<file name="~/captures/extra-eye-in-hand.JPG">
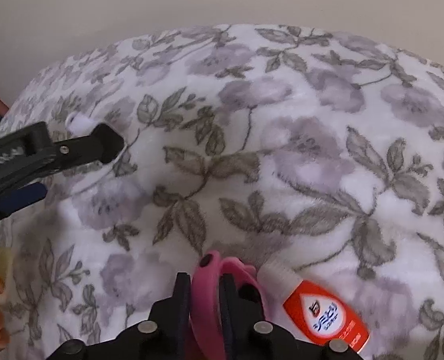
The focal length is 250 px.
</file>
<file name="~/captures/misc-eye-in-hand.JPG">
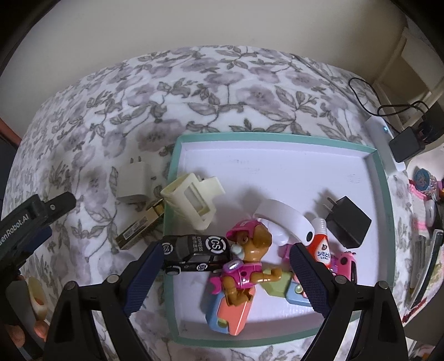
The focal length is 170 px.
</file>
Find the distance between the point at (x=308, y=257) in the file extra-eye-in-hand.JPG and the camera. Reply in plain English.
The depth of the point at (x=308, y=257) in the file extra-eye-in-hand.JPG is 13.9 cm.
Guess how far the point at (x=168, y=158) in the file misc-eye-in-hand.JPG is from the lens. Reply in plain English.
Seen from the camera, the point at (x=168, y=158) in the file misc-eye-in-hand.JPG lies at a depth of 21.2 cm.
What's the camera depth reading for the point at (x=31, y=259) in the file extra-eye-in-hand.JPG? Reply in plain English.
The distance between the lens and the point at (x=31, y=259) in the file extra-eye-in-hand.JPG is 19.5 cm.
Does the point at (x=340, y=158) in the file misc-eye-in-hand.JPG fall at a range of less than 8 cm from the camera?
no
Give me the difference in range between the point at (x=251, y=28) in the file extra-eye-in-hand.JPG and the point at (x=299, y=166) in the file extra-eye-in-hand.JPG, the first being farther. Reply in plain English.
Depth-wise, the point at (x=251, y=28) in the file extra-eye-in-hand.JPG exceeds the point at (x=299, y=166) in the file extra-eye-in-hand.JPG by 11.3 cm.
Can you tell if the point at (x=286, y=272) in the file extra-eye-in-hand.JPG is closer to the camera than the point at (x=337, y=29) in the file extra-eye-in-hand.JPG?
yes
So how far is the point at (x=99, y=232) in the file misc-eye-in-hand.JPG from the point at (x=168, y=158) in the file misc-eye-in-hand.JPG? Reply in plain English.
Going straight from the point at (x=99, y=232) in the file misc-eye-in-hand.JPG to the point at (x=168, y=158) in the file misc-eye-in-hand.JPG covers 14.3 cm.
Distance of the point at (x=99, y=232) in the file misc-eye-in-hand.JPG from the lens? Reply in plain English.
The camera depth at the point at (x=99, y=232) in the file misc-eye-in-hand.JPG is 18.5 cm.
